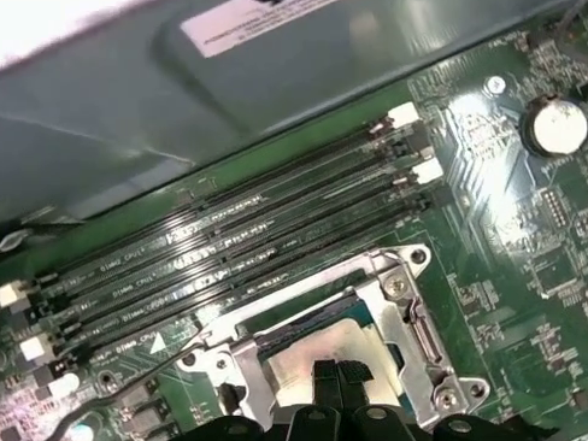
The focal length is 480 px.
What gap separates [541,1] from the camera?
0.511 feet

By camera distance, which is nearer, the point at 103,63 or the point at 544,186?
the point at 103,63

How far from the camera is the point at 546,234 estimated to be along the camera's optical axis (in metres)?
0.18

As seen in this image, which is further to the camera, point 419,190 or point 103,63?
point 419,190

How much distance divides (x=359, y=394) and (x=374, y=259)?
0.185ft

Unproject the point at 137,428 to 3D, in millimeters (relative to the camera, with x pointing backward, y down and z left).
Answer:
(-179, 76, 57)

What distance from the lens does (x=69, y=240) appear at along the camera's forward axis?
18.0 centimetres

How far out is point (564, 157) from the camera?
17.5cm

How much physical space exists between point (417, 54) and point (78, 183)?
0.369 feet

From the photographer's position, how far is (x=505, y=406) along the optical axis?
182 mm

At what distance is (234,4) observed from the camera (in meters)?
0.06

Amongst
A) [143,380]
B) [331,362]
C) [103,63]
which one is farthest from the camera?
[143,380]

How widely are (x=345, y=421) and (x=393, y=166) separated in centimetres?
9.0

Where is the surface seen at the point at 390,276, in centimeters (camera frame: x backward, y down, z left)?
(-17.3, 2.0, -3.5)

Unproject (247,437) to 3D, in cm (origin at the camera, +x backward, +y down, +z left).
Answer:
(-10.8, 4.8, 1.0)

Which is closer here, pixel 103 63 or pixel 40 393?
pixel 103 63

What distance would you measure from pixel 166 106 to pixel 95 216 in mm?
103

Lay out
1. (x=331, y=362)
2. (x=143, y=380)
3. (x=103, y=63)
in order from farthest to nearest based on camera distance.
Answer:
(x=143, y=380), (x=331, y=362), (x=103, y=63)

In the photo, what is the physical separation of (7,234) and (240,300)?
0.266 ft

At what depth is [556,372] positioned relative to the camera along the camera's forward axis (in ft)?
0.59

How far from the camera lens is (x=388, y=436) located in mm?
102

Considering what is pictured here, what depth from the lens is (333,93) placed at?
0.16 metres
